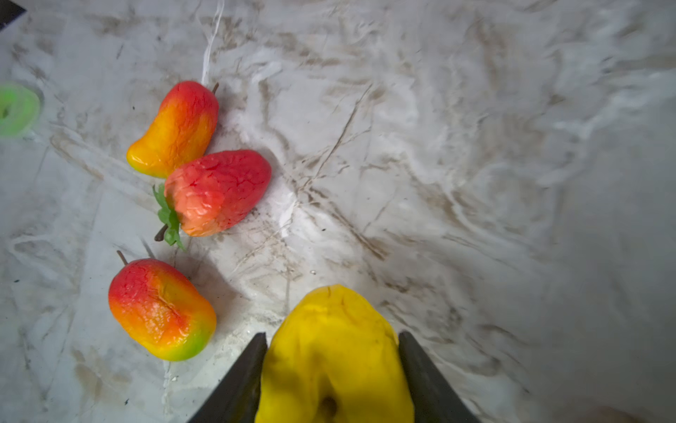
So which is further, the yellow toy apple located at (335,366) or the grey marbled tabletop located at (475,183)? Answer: The grey marbled tabletop.
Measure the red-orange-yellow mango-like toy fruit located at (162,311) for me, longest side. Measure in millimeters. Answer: About 76mm.
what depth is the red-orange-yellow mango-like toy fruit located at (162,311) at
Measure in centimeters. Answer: About 15cm.
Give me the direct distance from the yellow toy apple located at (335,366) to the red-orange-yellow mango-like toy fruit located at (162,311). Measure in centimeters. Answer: About 13cm.
